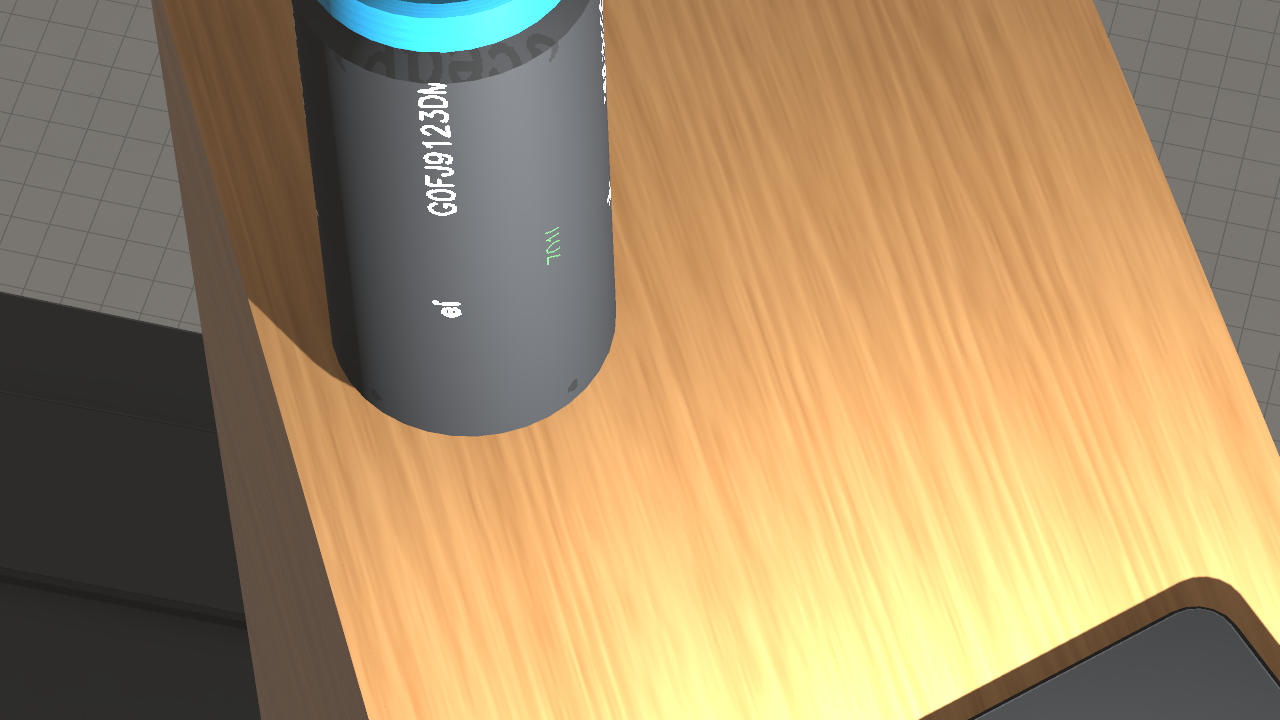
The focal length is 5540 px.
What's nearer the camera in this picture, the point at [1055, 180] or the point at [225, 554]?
the point at [1055, 180]
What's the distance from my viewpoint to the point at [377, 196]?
approx. 3.8 feet
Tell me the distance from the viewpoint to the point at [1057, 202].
approx. 4.1 feet
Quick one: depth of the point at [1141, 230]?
approx. 4.1 feet
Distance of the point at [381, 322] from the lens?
approx. 3.9 feet
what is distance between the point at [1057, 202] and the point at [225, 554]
approx. 2.1 feet
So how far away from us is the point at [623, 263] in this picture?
approx. 4.1 feet
